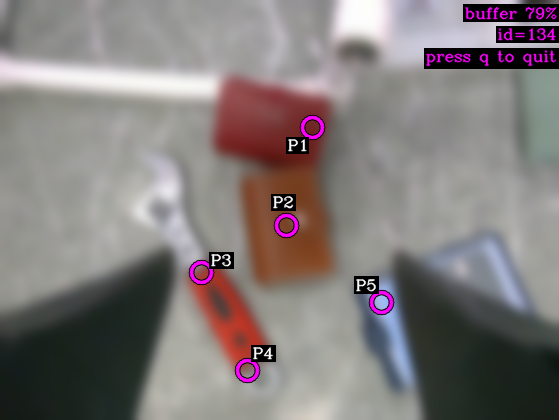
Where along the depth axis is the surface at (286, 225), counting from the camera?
Roughly 34.9 cm
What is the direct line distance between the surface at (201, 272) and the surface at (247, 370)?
Roughly 9.9 cm
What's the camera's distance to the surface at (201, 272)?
Roughly 35.7 cm
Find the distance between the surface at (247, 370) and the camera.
Roughly 34.2 cm
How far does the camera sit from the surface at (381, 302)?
Roughly 33.9 cm
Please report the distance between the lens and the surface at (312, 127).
Roughly 35.0 cm
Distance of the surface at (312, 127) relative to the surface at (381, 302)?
Roughly 17.3 cm
